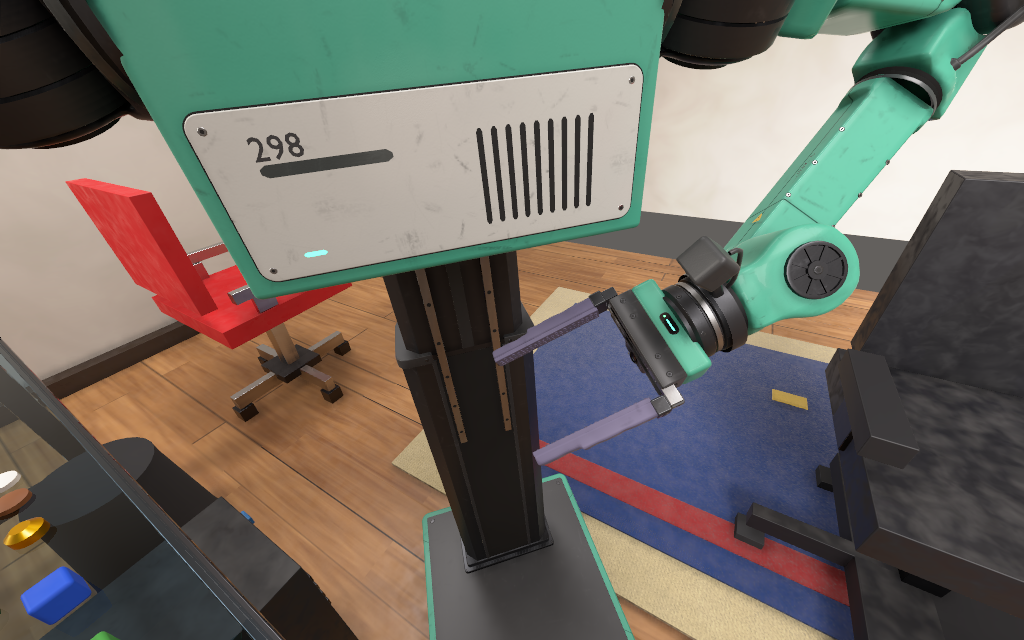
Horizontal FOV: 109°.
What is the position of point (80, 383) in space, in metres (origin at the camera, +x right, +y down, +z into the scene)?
(-2.106, 0.310, 1.792)

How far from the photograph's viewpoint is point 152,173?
6.194 feet

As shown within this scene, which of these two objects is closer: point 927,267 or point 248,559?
point 248,559

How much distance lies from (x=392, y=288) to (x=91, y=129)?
269mm

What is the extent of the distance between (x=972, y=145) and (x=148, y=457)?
14.835 ft

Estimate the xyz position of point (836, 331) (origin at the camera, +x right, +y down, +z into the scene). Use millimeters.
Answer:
(1690, 60, 1912)

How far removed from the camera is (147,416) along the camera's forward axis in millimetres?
1631

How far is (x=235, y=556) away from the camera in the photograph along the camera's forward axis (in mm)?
630

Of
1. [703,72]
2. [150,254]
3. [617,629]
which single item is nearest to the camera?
[617,629]

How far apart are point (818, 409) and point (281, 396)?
7.527 feet

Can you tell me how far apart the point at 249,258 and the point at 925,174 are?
13.099 feet

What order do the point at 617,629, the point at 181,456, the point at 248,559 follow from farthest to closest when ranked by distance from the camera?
1. the point at 181,456
2. the point at 617,629
3. the point at 248,559

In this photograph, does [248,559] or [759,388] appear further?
[759,388]

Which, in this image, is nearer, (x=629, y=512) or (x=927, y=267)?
(x=927, y=267)

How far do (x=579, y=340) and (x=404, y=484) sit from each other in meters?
1.06

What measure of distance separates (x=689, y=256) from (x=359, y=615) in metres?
1.24

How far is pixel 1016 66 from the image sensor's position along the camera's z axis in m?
2.18

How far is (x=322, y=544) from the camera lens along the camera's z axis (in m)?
1.14

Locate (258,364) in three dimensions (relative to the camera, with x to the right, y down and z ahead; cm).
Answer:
(-131.4, 23.1, 190.3)

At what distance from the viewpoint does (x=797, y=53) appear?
260.0 centimetres

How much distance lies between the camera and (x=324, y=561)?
110.0 cm

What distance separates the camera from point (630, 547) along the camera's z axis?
3.533ft

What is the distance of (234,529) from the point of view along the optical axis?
66.9cm
